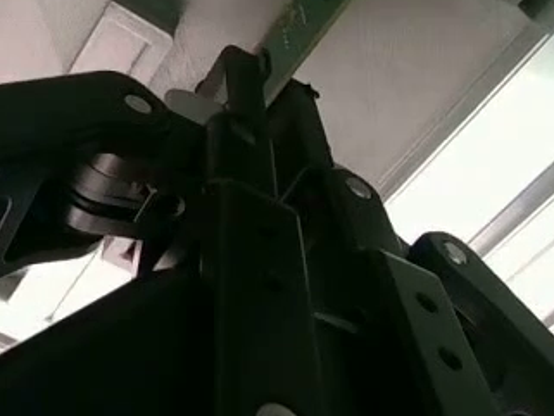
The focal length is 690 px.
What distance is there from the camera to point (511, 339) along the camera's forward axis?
0.370 feet

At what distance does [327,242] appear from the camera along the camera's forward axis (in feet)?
0.379

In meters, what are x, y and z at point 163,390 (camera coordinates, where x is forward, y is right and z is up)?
(0.074, -0.012, -0.019)

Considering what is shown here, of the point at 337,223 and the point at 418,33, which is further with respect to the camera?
the point at 418,33

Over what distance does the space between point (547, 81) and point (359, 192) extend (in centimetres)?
9.1

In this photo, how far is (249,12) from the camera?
6.53 inches

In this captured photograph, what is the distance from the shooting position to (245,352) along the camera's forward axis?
7.4 cm

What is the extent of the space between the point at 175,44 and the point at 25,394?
120 millimetres

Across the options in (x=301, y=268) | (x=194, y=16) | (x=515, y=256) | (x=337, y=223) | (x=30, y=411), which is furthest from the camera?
(x=515, y=256)

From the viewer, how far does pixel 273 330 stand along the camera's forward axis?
79 mm

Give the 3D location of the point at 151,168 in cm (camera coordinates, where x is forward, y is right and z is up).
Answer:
(10.9, -2.0, 0.6)

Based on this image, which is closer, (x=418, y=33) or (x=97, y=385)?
(x=97, y=385)

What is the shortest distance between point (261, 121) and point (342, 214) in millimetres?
24

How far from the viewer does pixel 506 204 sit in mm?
216

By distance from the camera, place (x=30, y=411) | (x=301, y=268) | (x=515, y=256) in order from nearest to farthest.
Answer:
1. (x=30, y=411)
2. (x=301, y=268)
3. (x=515, y=256)

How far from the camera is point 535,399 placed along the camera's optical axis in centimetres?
10.7

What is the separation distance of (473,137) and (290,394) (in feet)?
0.474

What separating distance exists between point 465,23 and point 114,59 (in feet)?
0.286

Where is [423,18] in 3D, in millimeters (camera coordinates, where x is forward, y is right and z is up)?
(169, 36, 47)

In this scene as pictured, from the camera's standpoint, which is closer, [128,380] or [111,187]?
[128,380]

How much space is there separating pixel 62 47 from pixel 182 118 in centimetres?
6.5

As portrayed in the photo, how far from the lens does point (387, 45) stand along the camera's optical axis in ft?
0.569

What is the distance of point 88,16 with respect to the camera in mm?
163
